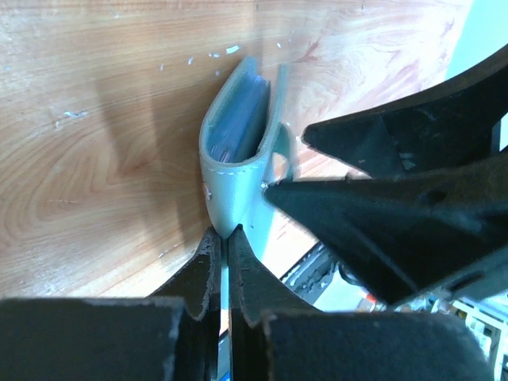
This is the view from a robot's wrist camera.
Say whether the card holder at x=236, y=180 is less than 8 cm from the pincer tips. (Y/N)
Y.
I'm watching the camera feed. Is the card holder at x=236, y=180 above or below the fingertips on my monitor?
Above.
